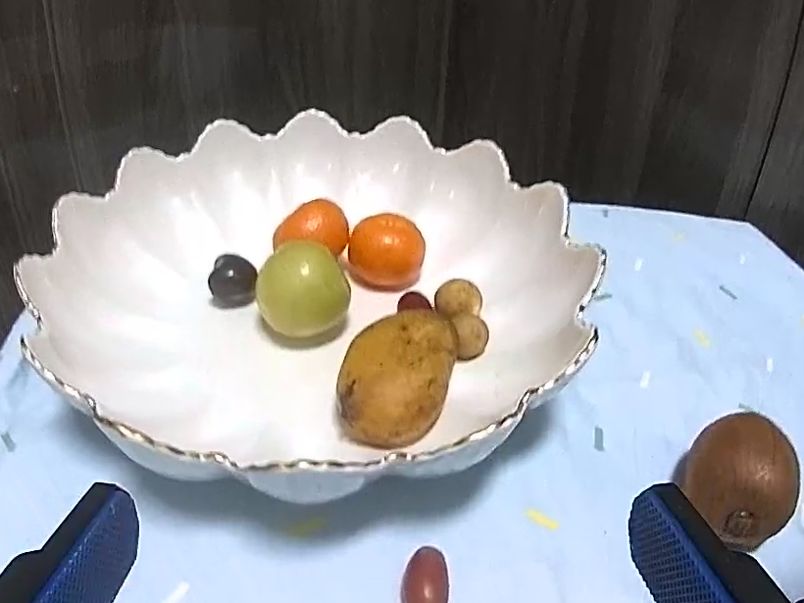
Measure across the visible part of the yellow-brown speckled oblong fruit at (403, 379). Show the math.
Real size ≈ 4.7 cm
Endpoints: (341, 365), (448, 390)
Apparent size = √((448 - 341)² + (390 - 365)²) = 110 px
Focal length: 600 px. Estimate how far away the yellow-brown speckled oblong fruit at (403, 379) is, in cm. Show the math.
Distance from the camera = focal length × real size / apparent size = 600 × 4.7 / 110 = 25.6 cm
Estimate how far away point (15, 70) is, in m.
0.361
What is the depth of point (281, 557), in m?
0.223
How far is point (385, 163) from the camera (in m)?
0.386
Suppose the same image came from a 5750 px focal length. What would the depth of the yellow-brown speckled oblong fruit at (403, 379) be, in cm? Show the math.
Distance from the camera = focal length × real size / apparent size = 5750 × 4.7 / 110 = 245.7 cm
